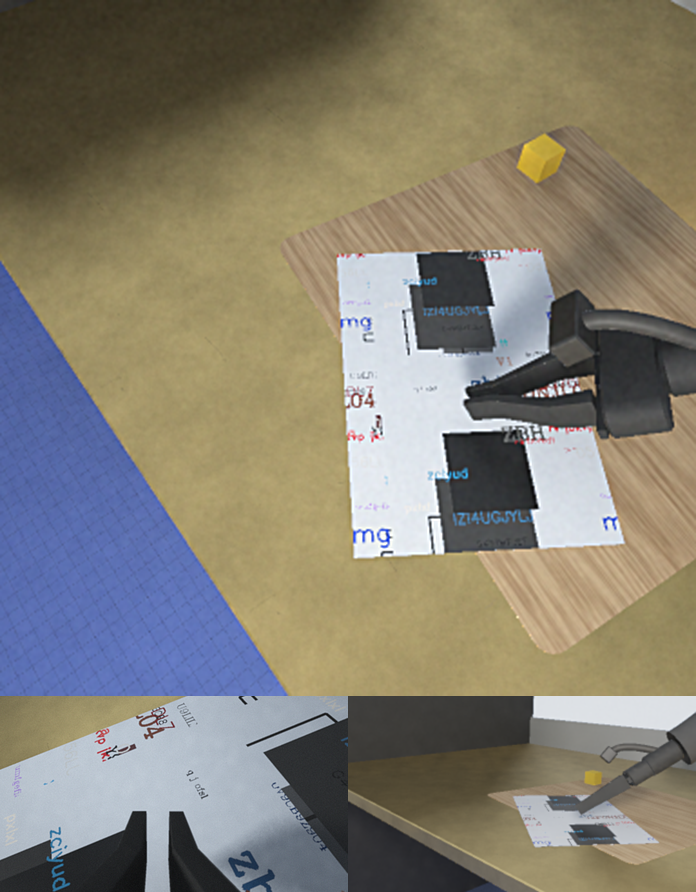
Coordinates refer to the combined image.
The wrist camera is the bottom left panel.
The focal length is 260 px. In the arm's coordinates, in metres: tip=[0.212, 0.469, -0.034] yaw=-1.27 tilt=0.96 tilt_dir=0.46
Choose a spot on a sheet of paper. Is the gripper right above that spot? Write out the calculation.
Sheet of paper: pixel (201, 762)
Where the gripper would land if lowered straight down: (168, 856)
Gap right in the image: about 0.020 m
Gap up in the image: about 0.051 m
Image right, in the arm's axes = (cos(yaw), sin(yaw)) = (cos(-1.27), sin(-1.27)) = (0.296, -0.955)
Image up, in the arm's axes = (-sin(yaw), cos(yaw)) = (0.955, 0.296)
Move = gap right * image right + gap up * image up = 0.020 * (0.296, -0.955) + 0.051 * (0.955, 0.296) = (0.055, -0.004) m
New position = tip + move = (0.212, 0.469) + (0.055, -0.004) = (0.267, 0.465) m
Distance to move = sqrt(0.055^2 + (-0.004)^2) = 0.055 m
Lined up (within 0.02 m)? 0.055 >= 0.02, so no
